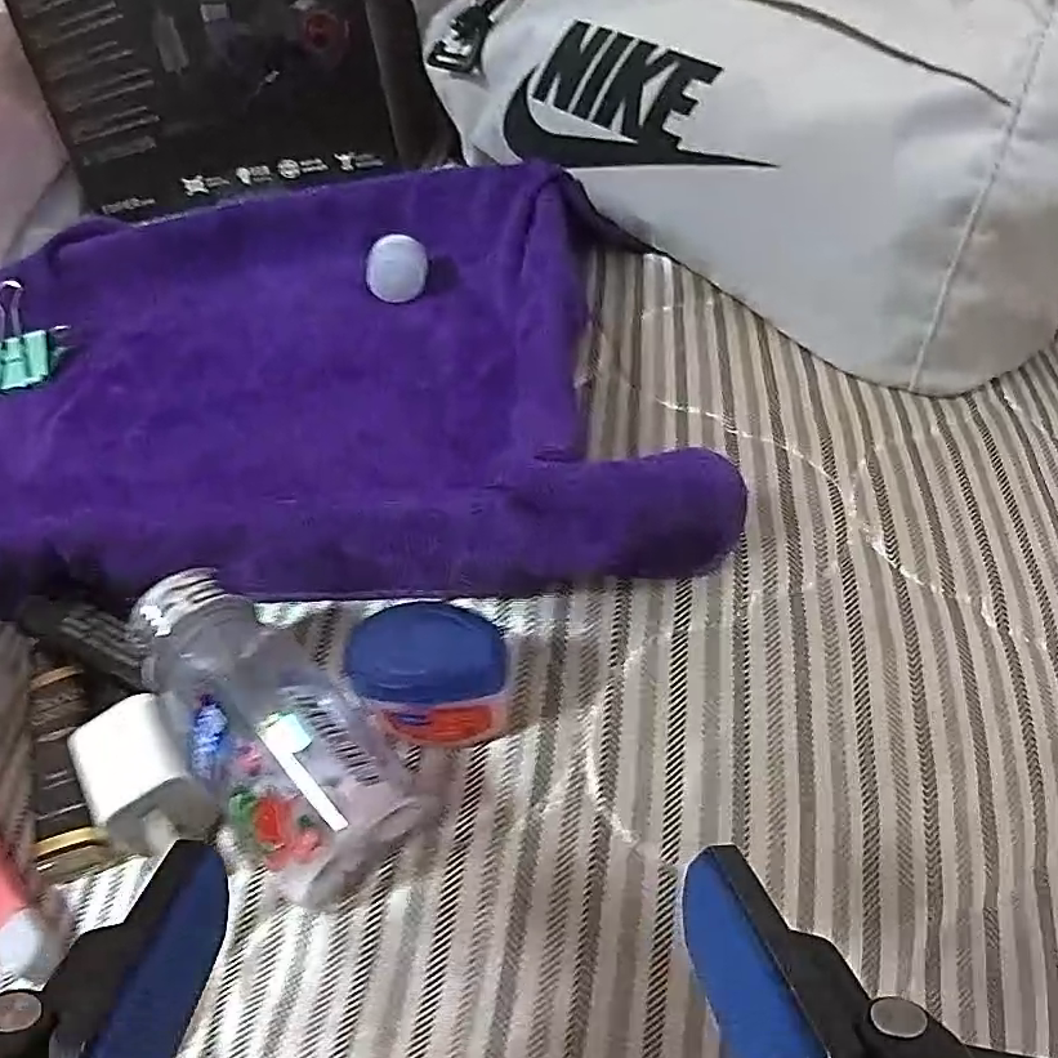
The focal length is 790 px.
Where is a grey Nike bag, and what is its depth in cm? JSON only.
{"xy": [902, 96], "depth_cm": 15.7}
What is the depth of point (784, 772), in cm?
17.4
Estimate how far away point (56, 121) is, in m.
0.356
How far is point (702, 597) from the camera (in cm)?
20.4
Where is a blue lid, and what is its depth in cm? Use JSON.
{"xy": [429, 654], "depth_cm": 17.1}
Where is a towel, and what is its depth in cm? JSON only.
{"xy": [272, 427], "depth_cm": 26.7}
